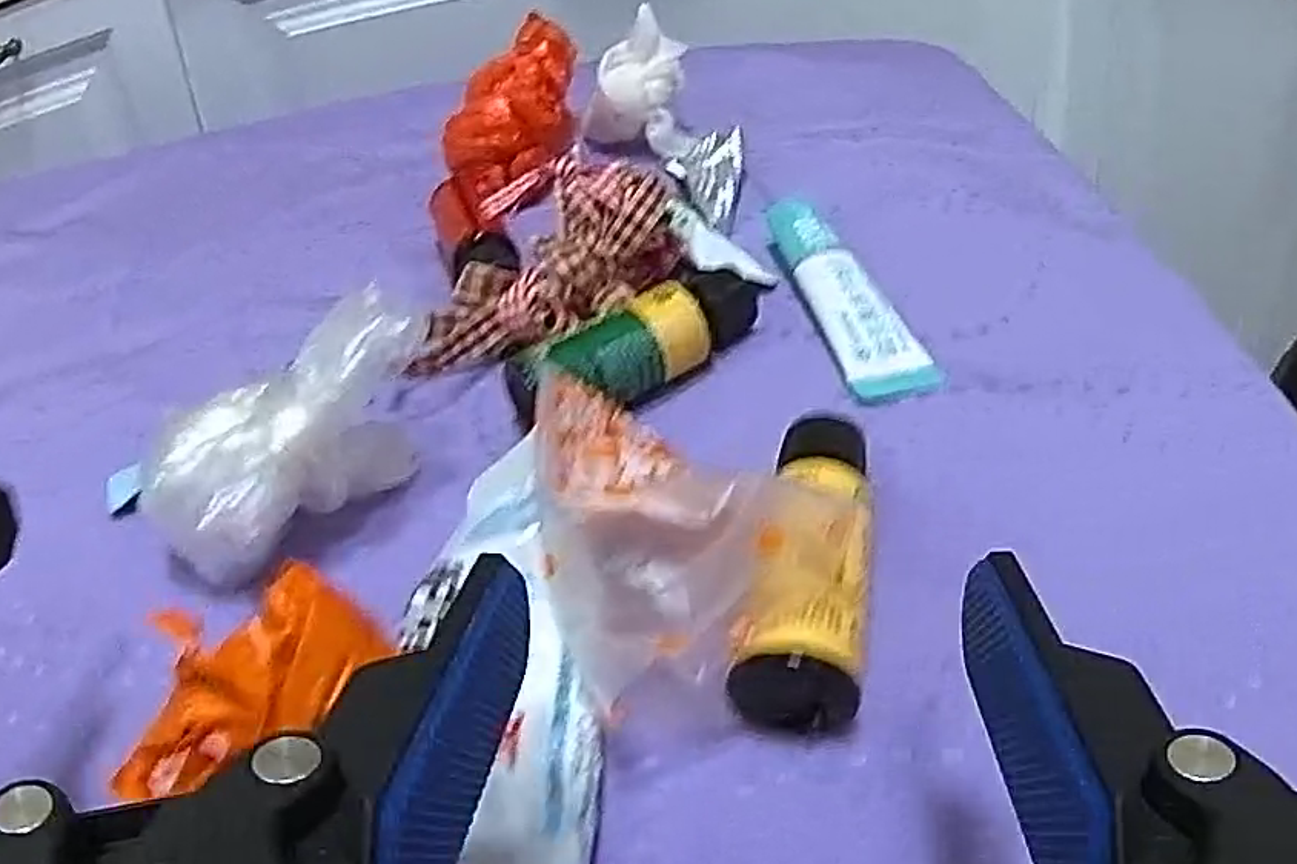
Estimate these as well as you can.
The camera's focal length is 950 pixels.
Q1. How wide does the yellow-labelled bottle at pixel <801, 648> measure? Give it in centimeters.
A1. 2.0 centimeters

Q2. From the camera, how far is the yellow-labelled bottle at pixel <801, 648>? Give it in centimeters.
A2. 15.4 centimeters

